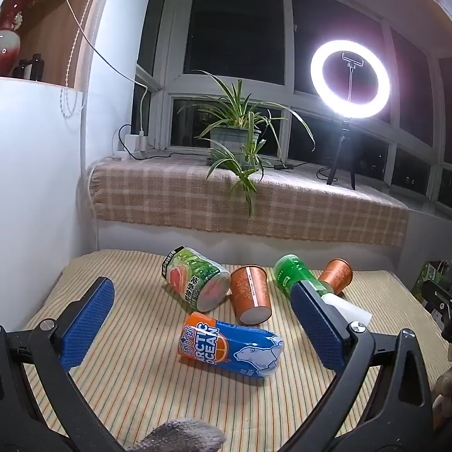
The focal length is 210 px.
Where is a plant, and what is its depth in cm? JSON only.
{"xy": [236, 139], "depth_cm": 54.2}
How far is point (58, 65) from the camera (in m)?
0.312
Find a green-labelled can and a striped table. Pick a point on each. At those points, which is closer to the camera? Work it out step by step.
Green-labelled can: at (196, 282), depth: about 31.5 cm
Striped table: at (137, 382), depth: about 20.4 cm
Comparison: 20.4 < 31.5
Closer: striped table
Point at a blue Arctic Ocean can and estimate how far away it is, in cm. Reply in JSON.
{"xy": [231, 344], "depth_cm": 22.0}
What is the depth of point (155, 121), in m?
1.099
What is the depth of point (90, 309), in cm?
7.7
